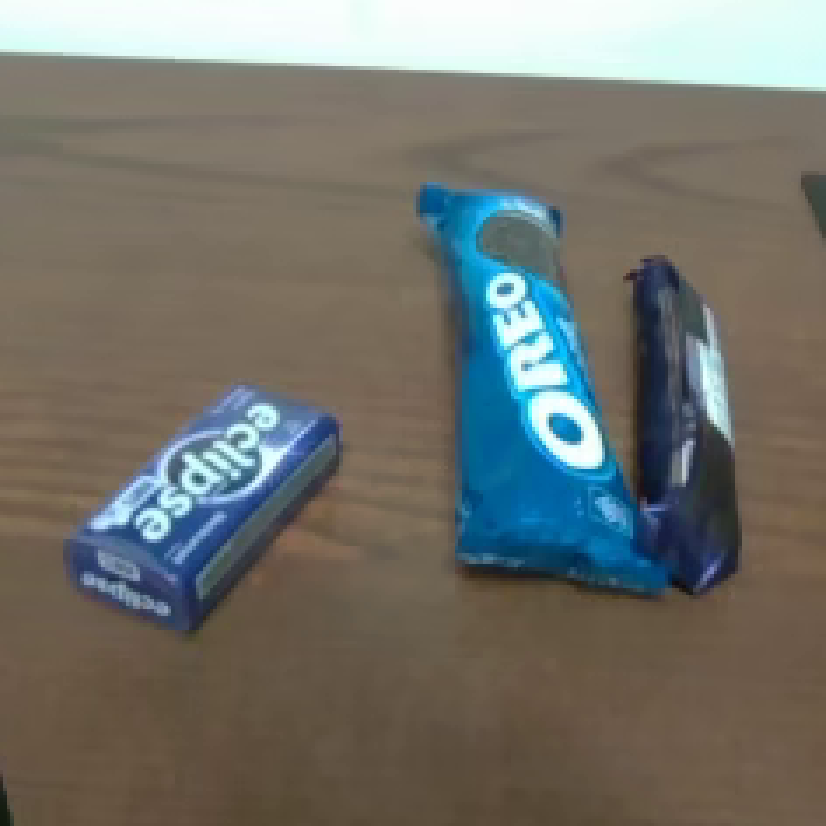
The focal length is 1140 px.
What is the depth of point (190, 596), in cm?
29.3
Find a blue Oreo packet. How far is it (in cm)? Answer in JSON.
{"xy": [547, 512], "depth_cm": 30.1}
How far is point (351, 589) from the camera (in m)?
0.316
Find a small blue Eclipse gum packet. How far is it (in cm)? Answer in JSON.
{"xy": [173, 537], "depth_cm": 29.6}
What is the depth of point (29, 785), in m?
0.263
